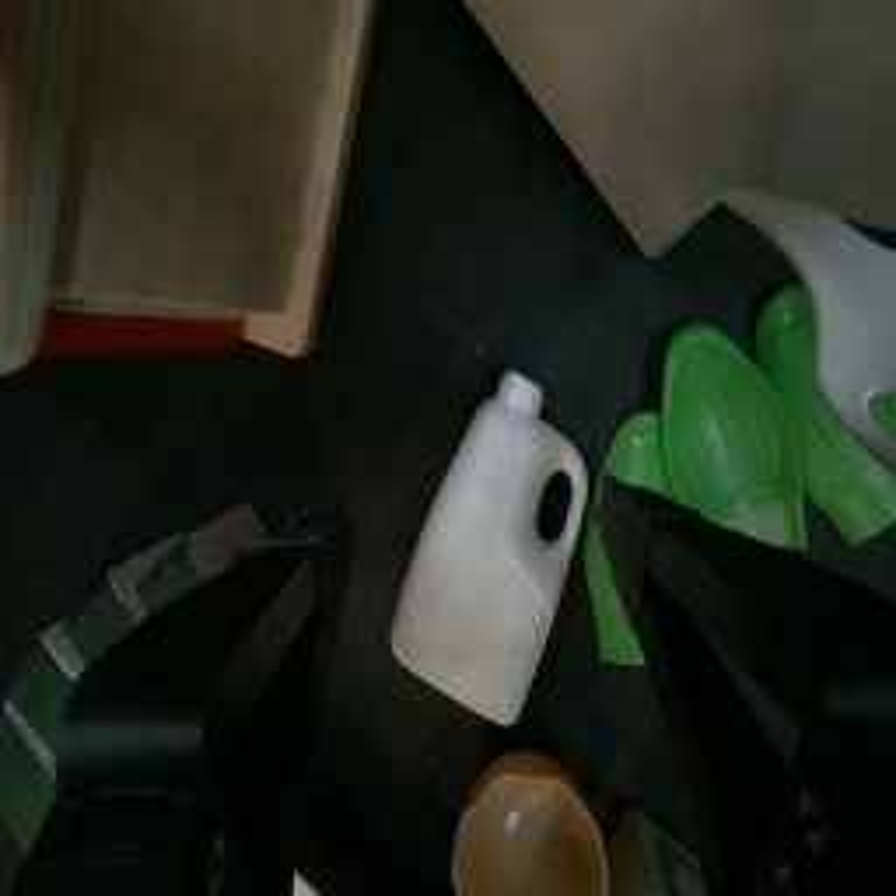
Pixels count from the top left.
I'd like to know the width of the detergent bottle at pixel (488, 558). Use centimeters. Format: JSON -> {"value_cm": 4.0}
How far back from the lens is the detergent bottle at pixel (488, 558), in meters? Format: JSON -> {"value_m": 0.149}
